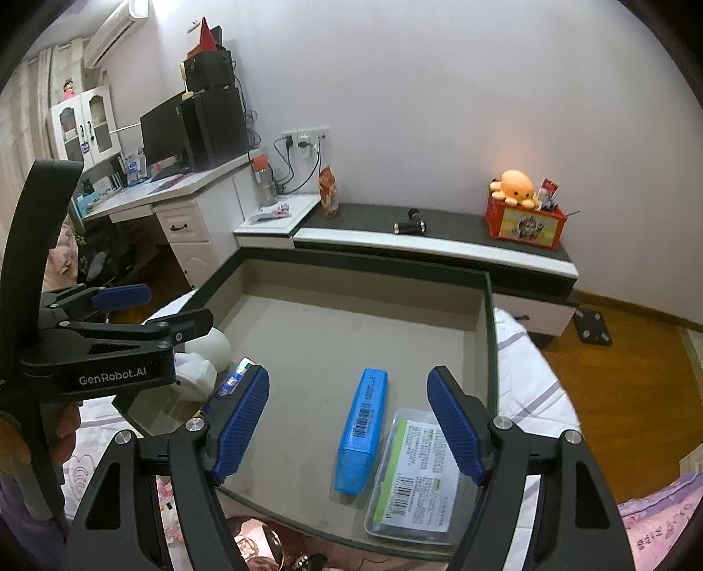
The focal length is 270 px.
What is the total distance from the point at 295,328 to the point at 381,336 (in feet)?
0.292

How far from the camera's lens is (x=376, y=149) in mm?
1079

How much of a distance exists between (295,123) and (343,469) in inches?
53.24

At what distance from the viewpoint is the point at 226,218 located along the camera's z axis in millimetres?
1077

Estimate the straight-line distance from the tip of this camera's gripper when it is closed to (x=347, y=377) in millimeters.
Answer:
105

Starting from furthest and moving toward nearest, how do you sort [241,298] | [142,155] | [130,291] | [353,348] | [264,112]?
[142,155], [264,112], [241,298], [353,348], [130,291]

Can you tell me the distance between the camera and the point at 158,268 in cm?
186.4

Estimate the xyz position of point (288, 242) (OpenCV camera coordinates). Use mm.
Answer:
(-242, -243, 1084)

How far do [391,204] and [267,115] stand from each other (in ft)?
2.548

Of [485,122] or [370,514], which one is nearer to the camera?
[370,514]

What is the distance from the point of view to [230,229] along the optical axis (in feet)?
3.655

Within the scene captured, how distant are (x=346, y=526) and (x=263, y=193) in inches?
53.96

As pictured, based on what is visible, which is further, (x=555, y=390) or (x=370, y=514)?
(x=555, y=390)

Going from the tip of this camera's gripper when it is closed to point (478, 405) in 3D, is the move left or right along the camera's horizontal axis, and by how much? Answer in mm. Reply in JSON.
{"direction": "right", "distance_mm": 45}

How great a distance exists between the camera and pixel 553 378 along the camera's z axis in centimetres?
19.8

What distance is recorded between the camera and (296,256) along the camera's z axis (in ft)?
0.957

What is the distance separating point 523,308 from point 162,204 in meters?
1.564

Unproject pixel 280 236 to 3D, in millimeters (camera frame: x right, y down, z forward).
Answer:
(-274, -268, 1072)

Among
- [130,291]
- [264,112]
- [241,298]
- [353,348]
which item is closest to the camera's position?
[130,291]

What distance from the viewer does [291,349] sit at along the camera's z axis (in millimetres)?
258

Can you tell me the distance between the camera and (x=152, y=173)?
1433 millimetres

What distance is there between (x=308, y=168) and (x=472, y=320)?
1221mm

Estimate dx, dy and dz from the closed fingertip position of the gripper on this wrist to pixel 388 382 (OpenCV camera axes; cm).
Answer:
(3.4, 3.3, 9.2)

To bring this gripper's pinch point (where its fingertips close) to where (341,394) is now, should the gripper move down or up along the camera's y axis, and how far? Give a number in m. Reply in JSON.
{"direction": "down", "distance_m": 0.041}

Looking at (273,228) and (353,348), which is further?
(273,228)

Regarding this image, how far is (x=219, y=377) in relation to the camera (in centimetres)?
23.6

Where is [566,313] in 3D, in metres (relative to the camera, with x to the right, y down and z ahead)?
(0.916, 0.051, 0.857)
